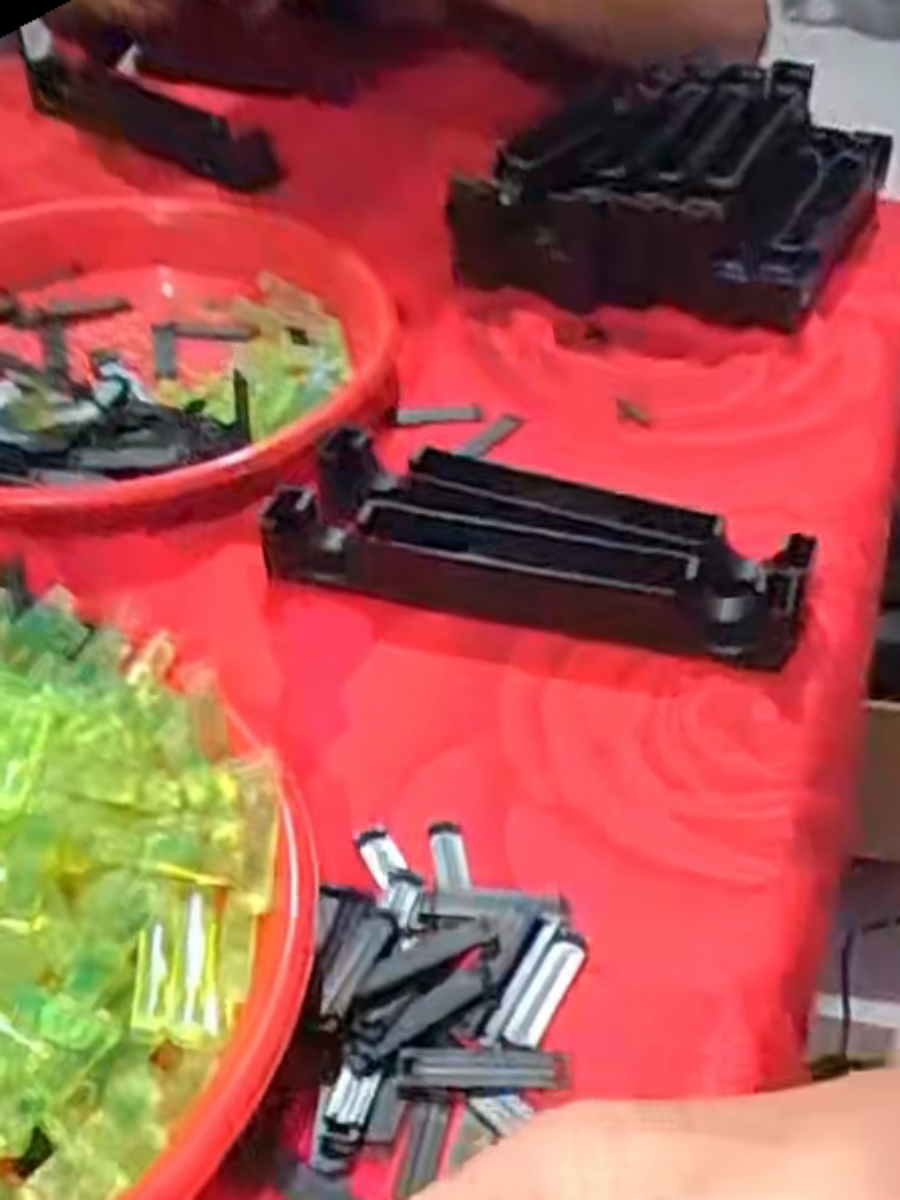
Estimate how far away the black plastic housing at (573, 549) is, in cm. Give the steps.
Edge pixels: (267, 504), (805, 615)
True size ≈ 20.6 cm
Size in the image = √((805 - 267)² + (615 - 504)²) = 549 px
Focal length ≈ 1360 px
Distance from the camera = focal length · true size / size in the image = 1360 · 20.6 / 549 = 51.0 cm
